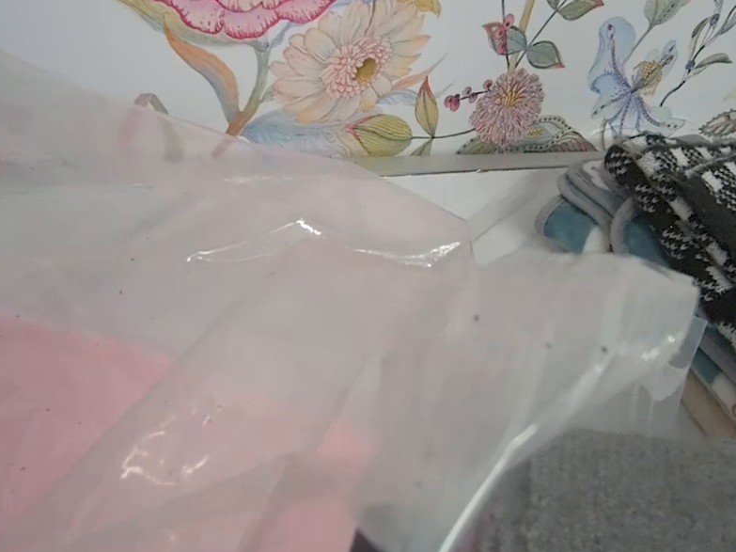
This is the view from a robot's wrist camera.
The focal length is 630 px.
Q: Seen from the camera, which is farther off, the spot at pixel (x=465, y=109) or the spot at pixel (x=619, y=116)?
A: The spot at pixel (x=619, y=116)
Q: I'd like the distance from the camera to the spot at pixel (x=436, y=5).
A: ~0.504 m
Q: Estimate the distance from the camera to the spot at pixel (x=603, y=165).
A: ~0.515 m
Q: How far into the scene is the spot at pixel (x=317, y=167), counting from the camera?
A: ~0.538 m
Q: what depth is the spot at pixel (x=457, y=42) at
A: ~0.541 m
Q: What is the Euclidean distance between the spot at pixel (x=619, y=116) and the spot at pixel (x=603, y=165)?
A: ~0.233 m
